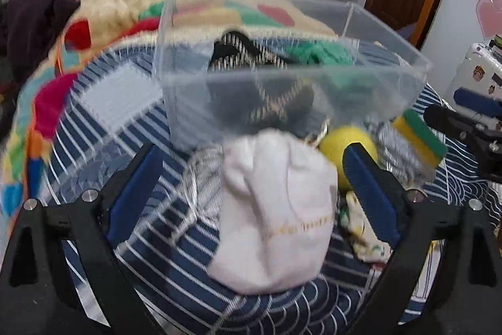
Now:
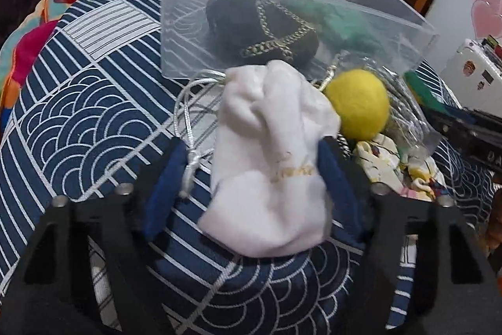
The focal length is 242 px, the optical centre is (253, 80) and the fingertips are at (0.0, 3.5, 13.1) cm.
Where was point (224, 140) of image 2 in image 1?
[225, 202]
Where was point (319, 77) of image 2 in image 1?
[315, 130]
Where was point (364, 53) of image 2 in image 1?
[362, 95]
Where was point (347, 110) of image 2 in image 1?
[340, 162]
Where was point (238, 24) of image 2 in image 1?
[236, 93]
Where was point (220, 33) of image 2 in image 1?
[220, 102]
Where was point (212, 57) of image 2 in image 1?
[216, 122]
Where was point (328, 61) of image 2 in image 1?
[325, 110]
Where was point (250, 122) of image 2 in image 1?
[243, 190]
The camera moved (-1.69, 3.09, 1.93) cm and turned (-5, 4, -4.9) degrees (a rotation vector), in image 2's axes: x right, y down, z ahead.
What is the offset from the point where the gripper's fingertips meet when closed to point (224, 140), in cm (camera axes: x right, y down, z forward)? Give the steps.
Match in image 1: (225, 202)
Lens distortion: too large to triangulate
Estimated depth ~ 11.7 cm
Right of the camera = (x - centre x) * depth / focal length = (224 - 253) * 11.7 / 242 = -1.4 cm
Down from the camera = (y - centre y) * depth / focal length = (140 - 80) * 11.7 / 242 = 2.9 cm
Offset = (right, down, depth) - fingertips = (-1.4, 2.9, 11.7) - (0.0, 3.5, 13.1) = (-1.4, -0.6, -1.4) cm
Between the fingers? yes
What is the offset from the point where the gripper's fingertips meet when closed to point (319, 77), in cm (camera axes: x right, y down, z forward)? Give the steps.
Match in image 1: (315, 130)
Lens distortion: small
With the camera's turn undone = (315, 130) rotated by (5, -4, 4.9) degrees = (293, 112)
Parallax in y = 112 - 77 = 35 px
Pixels from centre = 112 - 80 = 32 px
Depth = (focal length * move down - pixels from centre * move ahead) / parallax = (242 * 3.09 - 32 * 1.93) / 35 = (747.78 - 61.76) / 35 = 686.02 / 35 = 19.6 cm
Right of the camera ~ 5.5 cm
Down from the camera ~ -0.2 cm
Offset = (right, down, depth) - fingertips = (5.5, -0.2, 19.6) - (0.0, 3.5, 13.1) = (5.5, -3.7, 6.5) cm
Between the fingers? no
